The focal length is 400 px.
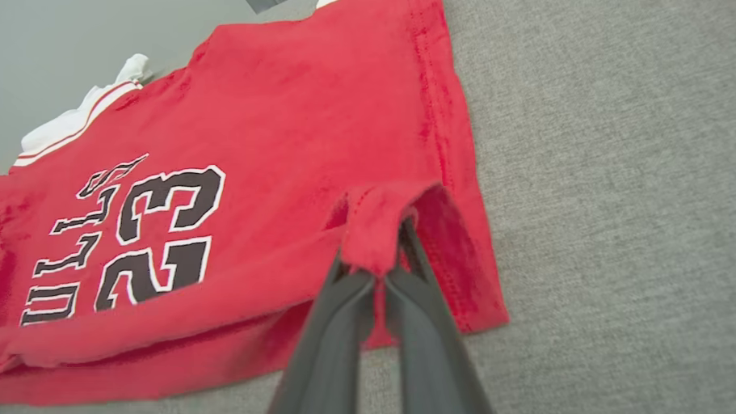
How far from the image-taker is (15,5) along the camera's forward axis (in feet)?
1.99

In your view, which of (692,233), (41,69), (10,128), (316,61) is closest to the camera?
(692,233)

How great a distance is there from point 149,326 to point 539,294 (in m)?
0.15

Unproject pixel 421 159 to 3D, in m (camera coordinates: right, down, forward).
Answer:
(0.023, -0.021, 0.173)

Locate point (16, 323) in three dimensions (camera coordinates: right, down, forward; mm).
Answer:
(-220, 73, 243)

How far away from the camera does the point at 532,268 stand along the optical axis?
0.464ft

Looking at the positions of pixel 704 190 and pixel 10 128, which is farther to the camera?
pixel 10 128

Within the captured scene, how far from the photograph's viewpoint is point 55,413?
201 millimetres

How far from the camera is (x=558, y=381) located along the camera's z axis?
124 mm

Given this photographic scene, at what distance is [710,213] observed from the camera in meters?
0.13

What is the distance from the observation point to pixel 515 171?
0.16m

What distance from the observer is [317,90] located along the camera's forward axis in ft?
0.73

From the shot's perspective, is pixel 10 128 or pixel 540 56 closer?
pixel 540 56

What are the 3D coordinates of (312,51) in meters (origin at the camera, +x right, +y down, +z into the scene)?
(-0.034, -0.095, 0.238)

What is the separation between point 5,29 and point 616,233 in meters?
0.92

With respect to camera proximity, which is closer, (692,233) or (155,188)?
(692,233)

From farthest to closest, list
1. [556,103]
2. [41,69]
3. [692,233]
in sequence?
[41,69], [556,103], [692,233]

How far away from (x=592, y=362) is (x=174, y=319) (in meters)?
0.15

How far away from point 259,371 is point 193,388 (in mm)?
35

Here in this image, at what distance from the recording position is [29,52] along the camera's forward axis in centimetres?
67.9

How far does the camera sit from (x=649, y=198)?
0.14m

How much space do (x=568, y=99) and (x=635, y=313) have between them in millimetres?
88

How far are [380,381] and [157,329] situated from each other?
9.6cm
